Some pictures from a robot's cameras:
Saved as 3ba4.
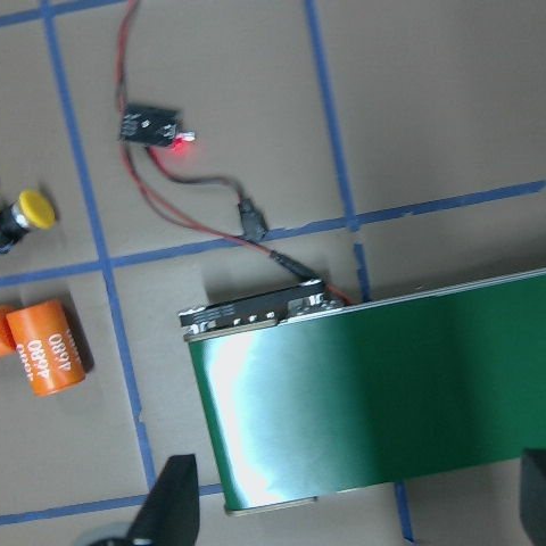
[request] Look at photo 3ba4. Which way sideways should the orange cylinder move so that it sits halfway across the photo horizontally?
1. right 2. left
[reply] 1
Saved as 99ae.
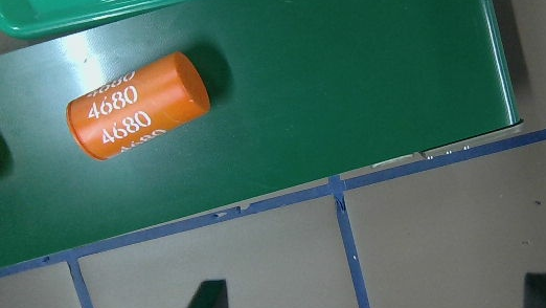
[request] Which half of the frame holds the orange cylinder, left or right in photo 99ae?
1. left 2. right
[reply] 1
